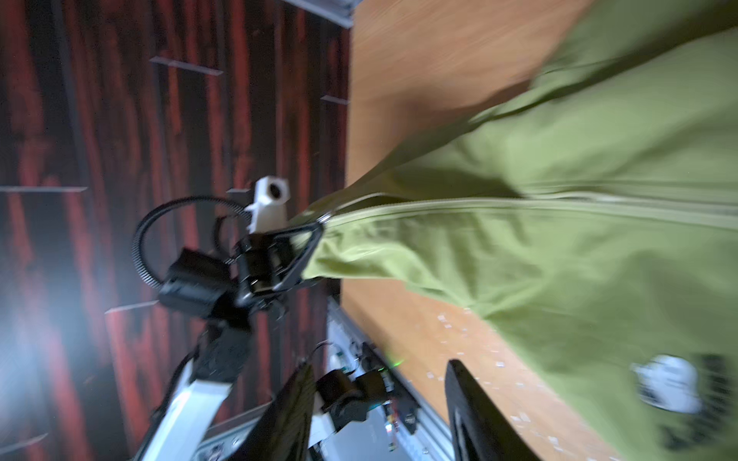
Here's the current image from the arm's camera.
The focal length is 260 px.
How far do you reckon the surface at (583, 188) is from the surface at (552, 251) (metres)? -> 0.062
Is the surface at (252, 64) at a shallower depth than the surface at (583, 188)? -> no
The surface at (142, 155): less than 0.3 m from camera? -> no
What distance separates the surface at (605, 36) from the camera (metres)? -> 0.202
